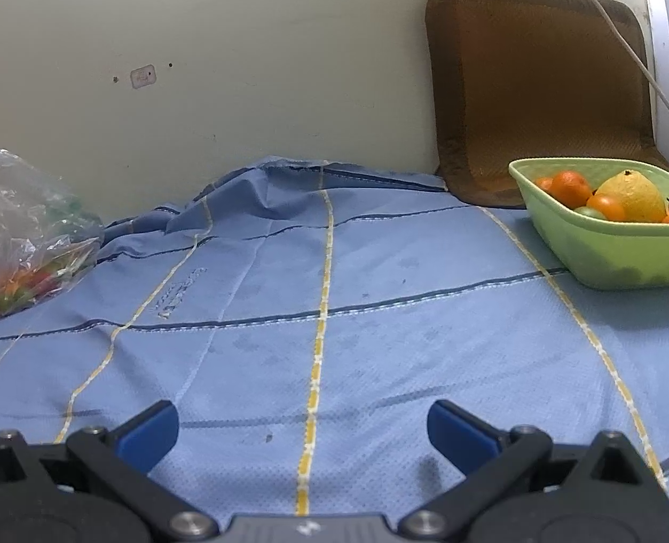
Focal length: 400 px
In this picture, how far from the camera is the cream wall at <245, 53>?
From the viewpoint of this photo, the cream wall at <245, 53> is 429 mm away.
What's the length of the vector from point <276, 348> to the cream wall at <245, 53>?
The distance separating point <276, 348> and the cream wall at <245, 53> is roughly 380 mm.
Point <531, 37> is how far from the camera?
The image puts point <531, 37> at a depth of 400 mm.
